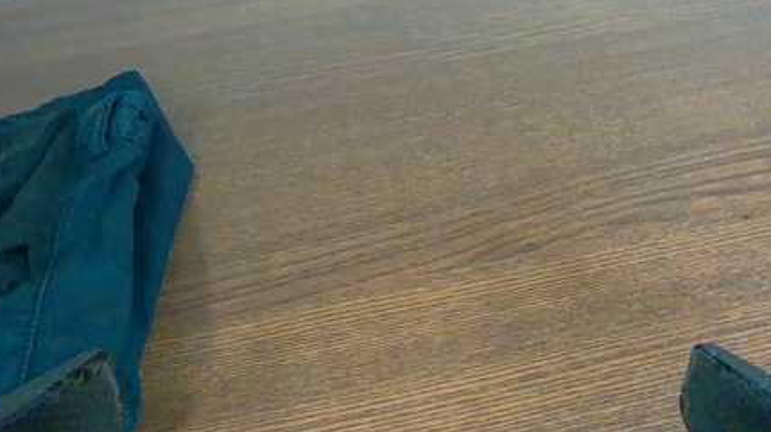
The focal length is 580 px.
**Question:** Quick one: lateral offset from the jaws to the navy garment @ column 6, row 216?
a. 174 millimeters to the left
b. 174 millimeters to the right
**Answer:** a.

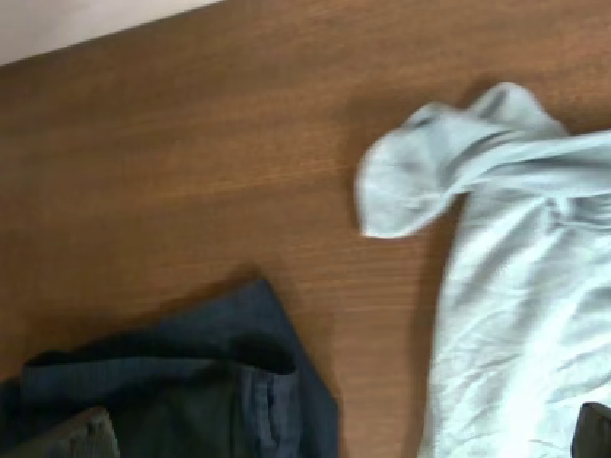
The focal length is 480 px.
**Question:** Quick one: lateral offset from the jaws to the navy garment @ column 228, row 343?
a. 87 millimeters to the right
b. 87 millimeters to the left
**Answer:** b.

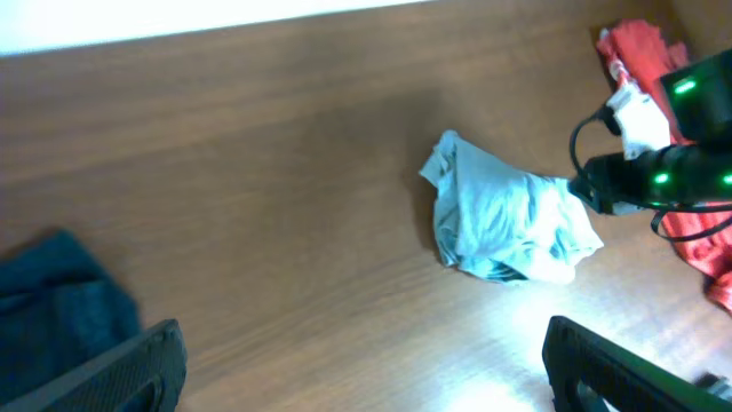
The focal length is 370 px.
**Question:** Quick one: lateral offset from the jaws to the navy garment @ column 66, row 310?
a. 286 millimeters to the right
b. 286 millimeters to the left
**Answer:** b.

